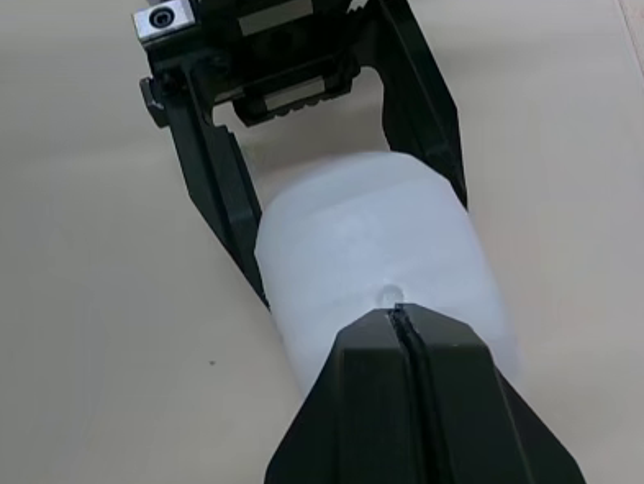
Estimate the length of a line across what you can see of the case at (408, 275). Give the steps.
Actual size ≈ 4.3 cm
Edge pixels: (273, 319), (483, 252)
Apparent size = √((483 - 273)² + (319 - 252)²) = 220 px
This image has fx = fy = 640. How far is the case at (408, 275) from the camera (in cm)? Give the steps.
Depth = focal length · actual size / apparent size = 640 · 4.3 / 220 = 12.5 cm
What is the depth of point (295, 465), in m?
0.066
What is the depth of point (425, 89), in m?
0.166
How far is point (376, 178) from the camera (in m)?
0.131
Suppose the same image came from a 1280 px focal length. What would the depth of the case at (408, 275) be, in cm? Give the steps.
Depth = focal length · actual size / apparent size = 1280 · 4.3 / 220 = 25.0 cm
